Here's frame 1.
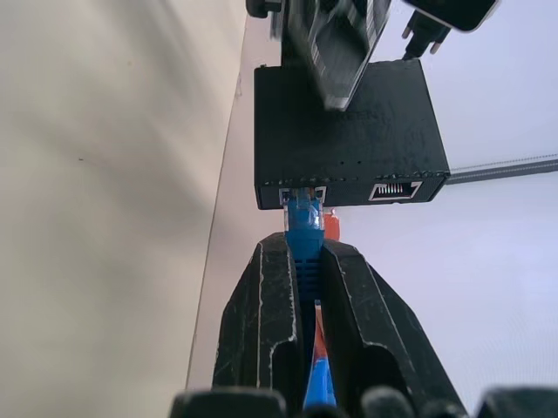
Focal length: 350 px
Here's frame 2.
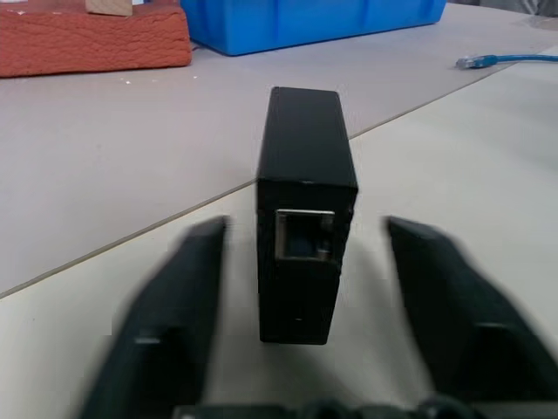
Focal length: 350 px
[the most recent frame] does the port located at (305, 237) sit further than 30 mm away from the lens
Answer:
Yes
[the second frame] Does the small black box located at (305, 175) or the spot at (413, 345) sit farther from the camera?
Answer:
The spot at (413, 345)
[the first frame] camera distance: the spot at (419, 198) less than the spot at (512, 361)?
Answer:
Yes
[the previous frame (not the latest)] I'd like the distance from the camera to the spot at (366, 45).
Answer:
101 mm
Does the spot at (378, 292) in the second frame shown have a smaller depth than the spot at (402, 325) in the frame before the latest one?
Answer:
No
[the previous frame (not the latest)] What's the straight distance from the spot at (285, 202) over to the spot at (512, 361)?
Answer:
680 mm
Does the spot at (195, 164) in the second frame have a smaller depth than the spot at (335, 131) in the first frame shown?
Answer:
No
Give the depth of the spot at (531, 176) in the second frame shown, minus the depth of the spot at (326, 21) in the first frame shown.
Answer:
69 mm
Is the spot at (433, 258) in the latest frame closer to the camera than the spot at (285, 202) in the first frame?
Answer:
Yes
